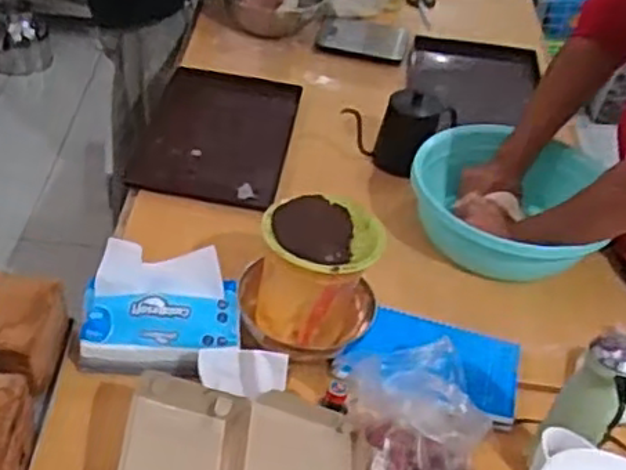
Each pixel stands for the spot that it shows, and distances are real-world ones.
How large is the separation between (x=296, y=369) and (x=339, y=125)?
0.526 metres

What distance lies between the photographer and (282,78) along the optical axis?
145.7 centimetres

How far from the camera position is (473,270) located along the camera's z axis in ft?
3.681

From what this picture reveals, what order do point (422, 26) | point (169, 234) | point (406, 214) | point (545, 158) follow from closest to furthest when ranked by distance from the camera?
point (169, 234) < point (406, 214) < point (545, 158) < point (422, 26)

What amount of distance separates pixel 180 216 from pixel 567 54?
22.27 inches

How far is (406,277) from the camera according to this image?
1124 mm

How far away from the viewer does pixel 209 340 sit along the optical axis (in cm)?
87.2

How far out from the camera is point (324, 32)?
158.1cm

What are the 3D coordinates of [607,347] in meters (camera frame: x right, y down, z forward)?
(0.261, 0.104, 0.752)

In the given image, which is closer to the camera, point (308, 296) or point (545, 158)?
point (308, 296)

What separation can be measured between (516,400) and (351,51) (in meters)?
0.855

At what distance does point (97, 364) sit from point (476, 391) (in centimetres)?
43.9

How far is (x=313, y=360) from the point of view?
3.129 ft

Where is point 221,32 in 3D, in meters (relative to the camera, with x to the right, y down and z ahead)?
(-0.182, -0.394, 1.540)

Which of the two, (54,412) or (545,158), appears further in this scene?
(545,158)

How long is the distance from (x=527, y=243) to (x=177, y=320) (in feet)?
1.569

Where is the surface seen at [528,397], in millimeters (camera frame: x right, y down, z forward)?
(241, 187, 927)

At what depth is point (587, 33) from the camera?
1118mm

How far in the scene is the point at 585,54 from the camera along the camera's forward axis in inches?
44.07

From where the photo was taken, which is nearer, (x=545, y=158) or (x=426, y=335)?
(x=426, y=335)

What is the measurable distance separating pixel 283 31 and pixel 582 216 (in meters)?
0.696

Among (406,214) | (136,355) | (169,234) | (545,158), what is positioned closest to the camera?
(136,355)

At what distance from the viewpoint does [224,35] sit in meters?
1.533
